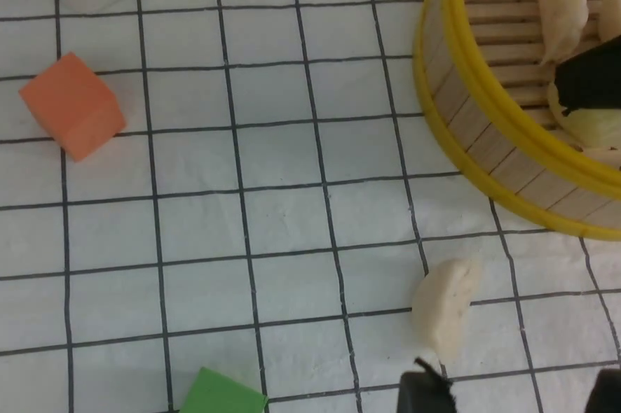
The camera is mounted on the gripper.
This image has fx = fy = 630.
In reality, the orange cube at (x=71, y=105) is 4.0 cm wide.
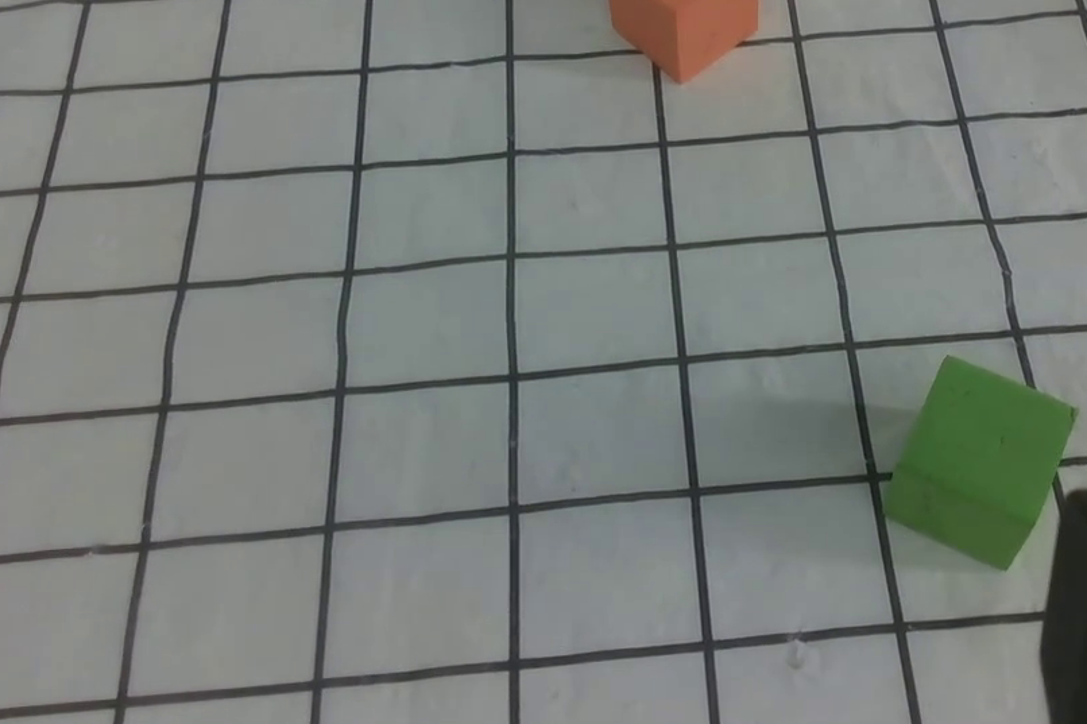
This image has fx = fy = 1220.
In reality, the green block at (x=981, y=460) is 3.5 cm wide.
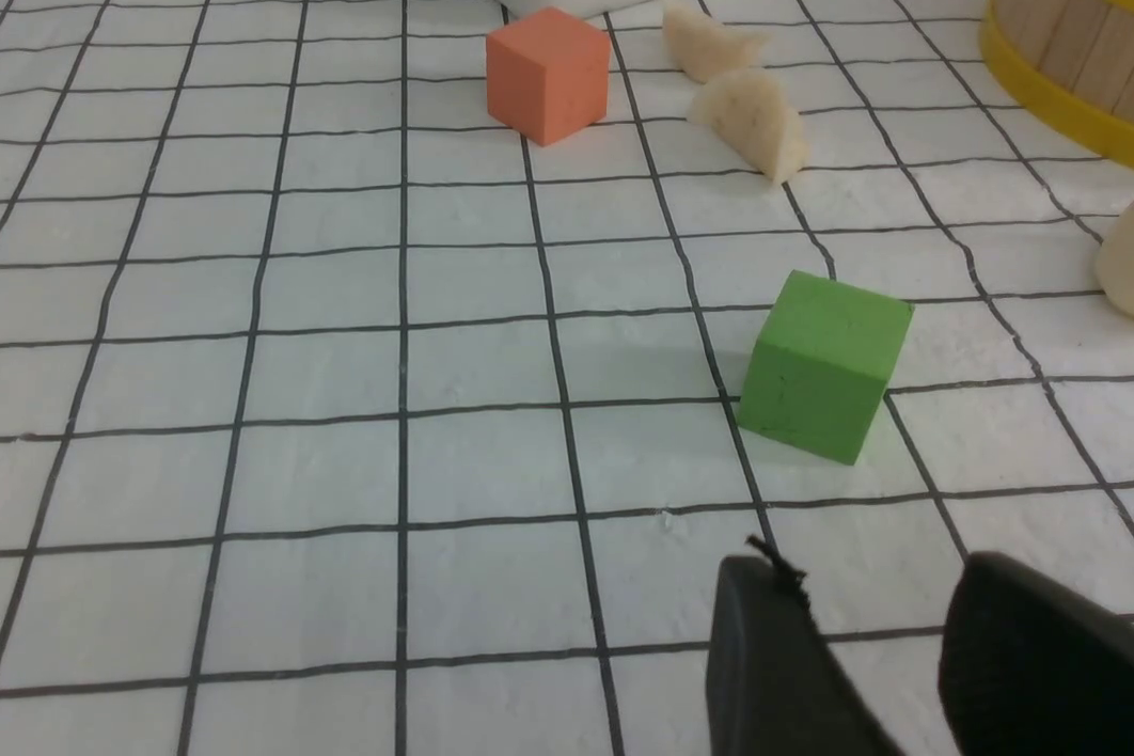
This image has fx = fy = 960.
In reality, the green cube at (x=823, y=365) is 3.5 cm wide.
